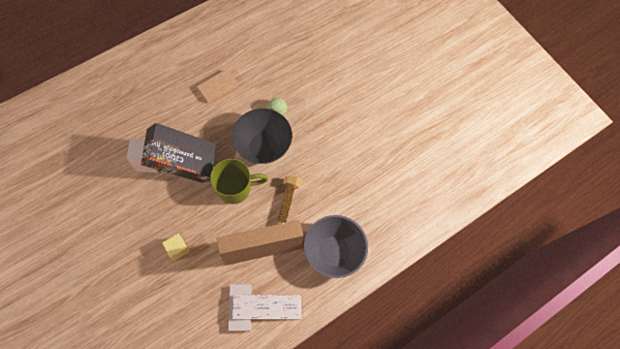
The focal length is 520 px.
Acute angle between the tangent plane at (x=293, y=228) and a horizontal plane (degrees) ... 0°
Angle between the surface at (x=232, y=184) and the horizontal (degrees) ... 0°
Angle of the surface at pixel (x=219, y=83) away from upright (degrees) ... 90°
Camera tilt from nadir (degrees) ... 21°
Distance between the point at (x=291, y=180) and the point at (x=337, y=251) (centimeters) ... 17.4cm
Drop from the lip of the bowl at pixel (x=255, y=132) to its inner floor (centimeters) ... 5.5cm
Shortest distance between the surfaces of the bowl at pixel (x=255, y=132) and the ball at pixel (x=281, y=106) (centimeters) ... 1.6cm
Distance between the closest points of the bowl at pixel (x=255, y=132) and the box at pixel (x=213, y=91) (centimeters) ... 10.0cm
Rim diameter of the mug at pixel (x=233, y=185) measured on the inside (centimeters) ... 7.6cm
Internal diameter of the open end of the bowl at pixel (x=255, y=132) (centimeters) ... 12.4cm
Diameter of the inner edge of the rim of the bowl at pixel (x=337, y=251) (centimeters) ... 11.6cm
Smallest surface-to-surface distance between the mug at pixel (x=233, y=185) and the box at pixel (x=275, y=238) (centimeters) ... 8.7cm
